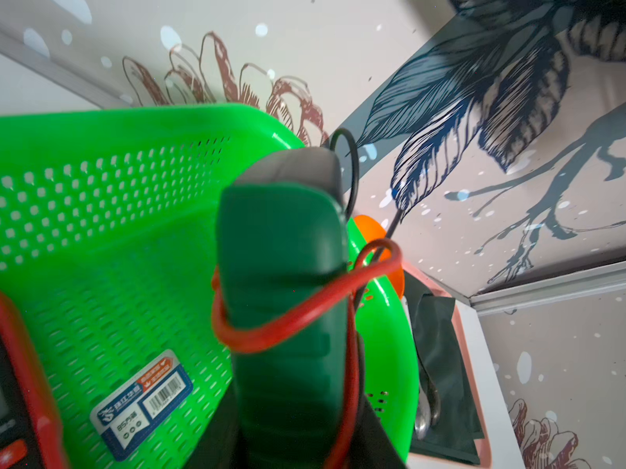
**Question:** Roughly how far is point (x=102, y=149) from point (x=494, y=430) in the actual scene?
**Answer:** 27.8 in

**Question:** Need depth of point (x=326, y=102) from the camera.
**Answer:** 11.8 in

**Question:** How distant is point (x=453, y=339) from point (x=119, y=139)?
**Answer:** 22.1 in

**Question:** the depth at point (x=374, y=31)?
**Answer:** 9.7 in

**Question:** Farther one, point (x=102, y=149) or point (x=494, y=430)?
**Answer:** Point (x=494, y=430)

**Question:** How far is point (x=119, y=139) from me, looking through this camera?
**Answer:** 5.1 in

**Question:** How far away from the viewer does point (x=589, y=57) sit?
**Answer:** 11.1 in

